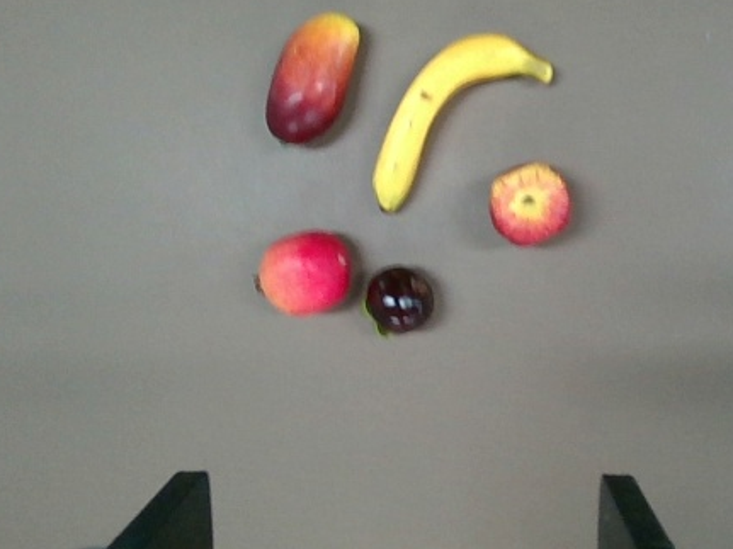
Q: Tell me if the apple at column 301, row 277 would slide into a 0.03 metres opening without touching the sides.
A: no
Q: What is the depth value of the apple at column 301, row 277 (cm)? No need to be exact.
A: 56 centimetres
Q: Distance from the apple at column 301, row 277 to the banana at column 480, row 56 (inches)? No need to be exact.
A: 10 inches
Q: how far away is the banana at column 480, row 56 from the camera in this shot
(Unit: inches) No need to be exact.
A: 22 inches
